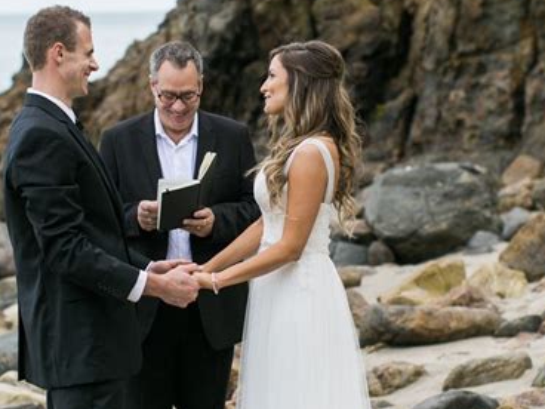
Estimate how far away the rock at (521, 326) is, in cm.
1003.1
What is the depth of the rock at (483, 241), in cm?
1419.9
